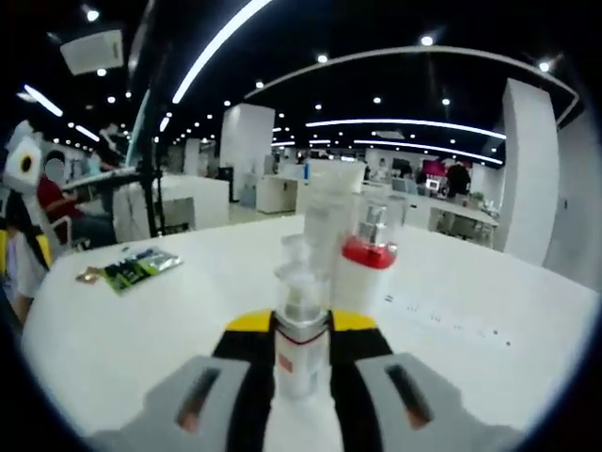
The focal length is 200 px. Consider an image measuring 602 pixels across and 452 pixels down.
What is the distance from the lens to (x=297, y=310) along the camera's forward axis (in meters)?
0.095

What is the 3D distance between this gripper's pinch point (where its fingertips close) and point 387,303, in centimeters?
19.1

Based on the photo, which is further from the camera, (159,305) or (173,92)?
(173,92)

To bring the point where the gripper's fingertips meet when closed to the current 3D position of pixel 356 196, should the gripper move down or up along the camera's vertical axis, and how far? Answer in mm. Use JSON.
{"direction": "up", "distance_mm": 76}

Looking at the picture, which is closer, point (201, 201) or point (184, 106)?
point (201, 201)

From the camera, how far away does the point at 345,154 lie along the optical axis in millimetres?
5471

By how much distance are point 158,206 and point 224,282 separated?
4.608 feet

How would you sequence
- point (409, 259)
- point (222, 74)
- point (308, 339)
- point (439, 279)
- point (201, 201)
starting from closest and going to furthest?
1. point (308, 339)
2. point (439, 279)
3. point (409, 259)
4. point (201, 201)
5. point (222, 74)

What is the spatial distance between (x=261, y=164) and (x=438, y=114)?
13.932 feet

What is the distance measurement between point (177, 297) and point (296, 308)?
0.764 feet

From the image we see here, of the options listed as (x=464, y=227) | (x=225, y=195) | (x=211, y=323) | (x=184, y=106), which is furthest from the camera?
(x=184, y=106)

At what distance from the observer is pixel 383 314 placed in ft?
0.789

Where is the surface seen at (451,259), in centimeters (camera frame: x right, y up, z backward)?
(41.2, -9.8, -42.6)

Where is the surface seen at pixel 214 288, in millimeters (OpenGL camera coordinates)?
(-134, -99, -270)

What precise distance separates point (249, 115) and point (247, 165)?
1.243m

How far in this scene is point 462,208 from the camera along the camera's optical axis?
1989mm

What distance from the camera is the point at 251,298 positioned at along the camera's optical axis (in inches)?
10.38

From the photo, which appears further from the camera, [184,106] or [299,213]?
[184,106]

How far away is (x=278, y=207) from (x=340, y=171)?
3.728 meters

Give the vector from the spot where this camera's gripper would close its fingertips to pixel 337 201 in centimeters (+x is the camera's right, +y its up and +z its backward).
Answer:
(1.6, 7.3, -2.2)

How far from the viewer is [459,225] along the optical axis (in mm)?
2201

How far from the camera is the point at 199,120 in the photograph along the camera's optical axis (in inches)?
174.98

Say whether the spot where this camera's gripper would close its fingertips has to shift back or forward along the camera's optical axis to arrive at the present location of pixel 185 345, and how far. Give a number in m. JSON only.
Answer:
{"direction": "forward", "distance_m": 0.029}

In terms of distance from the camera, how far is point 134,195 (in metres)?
1.235

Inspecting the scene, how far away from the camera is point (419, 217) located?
1763 millimetres

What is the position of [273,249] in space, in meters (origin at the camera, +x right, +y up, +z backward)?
(-0.066, -0.057, -0.441)

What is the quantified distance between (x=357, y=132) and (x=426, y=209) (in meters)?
4.424
